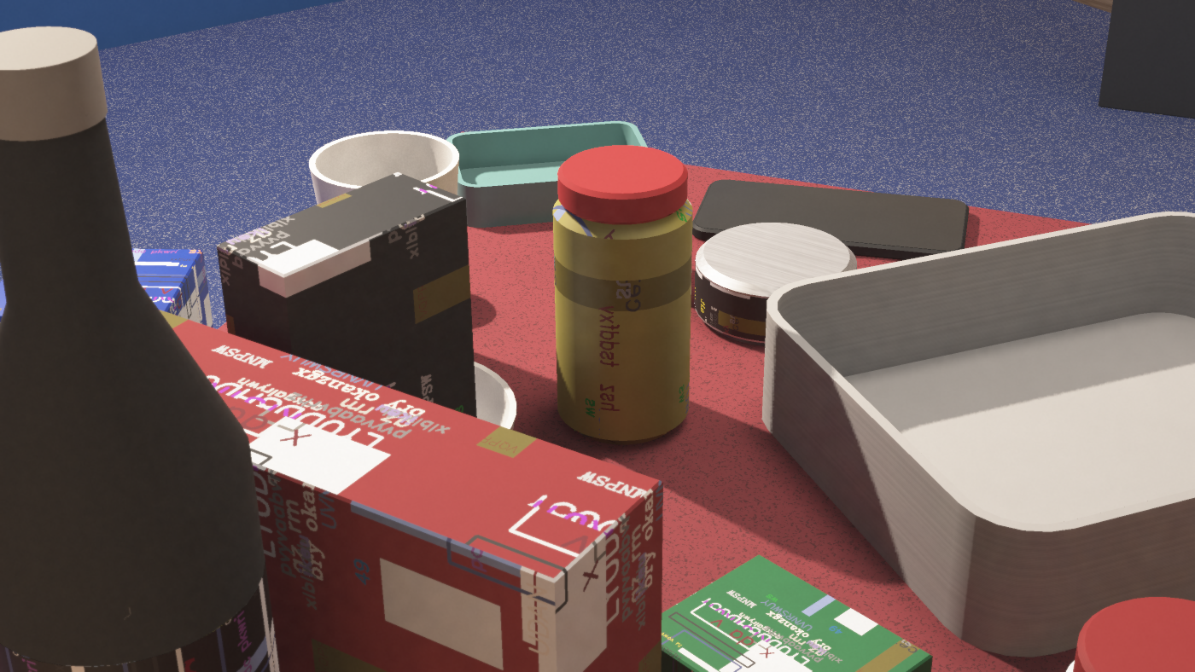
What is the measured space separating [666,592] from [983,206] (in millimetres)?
2456

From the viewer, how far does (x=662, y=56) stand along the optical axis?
12.305 feet

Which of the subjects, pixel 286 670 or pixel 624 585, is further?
pixel 286 670

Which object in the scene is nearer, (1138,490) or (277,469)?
(277,469)

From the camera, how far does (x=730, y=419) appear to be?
2.687ft

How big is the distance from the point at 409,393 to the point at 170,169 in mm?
2716

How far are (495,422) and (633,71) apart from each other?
9.693 feet

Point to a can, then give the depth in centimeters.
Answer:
(758,271), 87.9 centimeters

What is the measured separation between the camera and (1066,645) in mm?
664

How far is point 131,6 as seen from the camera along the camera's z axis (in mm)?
3824

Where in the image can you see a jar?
(622, 292)

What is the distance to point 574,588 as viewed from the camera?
0.465 metres

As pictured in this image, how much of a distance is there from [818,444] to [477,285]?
0.260m

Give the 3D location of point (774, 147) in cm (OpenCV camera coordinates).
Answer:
(34.3, -36.6, 329.3)

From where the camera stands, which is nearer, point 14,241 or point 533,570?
point 14,241

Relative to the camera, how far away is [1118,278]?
34.83 inches

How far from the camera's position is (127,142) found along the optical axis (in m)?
3.343

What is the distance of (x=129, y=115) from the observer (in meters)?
3.471

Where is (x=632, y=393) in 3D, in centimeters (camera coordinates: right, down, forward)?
(1.6, 2.6, 77.9)
